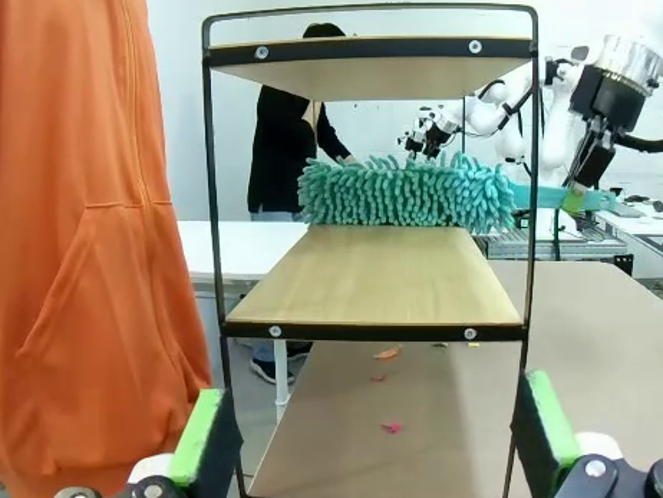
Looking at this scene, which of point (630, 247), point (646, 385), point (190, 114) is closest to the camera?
point (646, 385)

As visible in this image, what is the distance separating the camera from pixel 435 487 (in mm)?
389

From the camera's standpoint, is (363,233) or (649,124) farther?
(649,124)

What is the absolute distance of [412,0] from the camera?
3.311 meters

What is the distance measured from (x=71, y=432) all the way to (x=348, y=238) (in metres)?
0.360

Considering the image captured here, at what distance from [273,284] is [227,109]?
2.758 m

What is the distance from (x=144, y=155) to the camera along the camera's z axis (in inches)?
22.45

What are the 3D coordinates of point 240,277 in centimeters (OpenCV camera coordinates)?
(-18.9, 5.9, 106.0)

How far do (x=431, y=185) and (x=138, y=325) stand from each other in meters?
0.374

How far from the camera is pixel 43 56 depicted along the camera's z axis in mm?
395

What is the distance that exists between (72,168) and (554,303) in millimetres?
743

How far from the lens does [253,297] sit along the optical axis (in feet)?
1.254

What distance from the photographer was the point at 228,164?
9.975ft

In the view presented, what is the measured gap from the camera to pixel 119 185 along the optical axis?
1.649 feet

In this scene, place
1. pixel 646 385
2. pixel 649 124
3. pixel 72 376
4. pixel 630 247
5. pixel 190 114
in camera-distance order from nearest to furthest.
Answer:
pixel 72 376
pixel 646 385
pixel 630 247
pixel 190 114
pixel 649 124

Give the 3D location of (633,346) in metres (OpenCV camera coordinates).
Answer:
(0.416, 0.134, 0.623)

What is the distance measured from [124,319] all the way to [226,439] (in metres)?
0.430

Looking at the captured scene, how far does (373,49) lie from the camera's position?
289 mm

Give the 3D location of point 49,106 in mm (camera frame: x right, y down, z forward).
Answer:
(-256, -129, 410)

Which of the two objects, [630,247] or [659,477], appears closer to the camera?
[659,477]

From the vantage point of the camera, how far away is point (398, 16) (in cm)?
333.7

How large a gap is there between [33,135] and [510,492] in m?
0.505
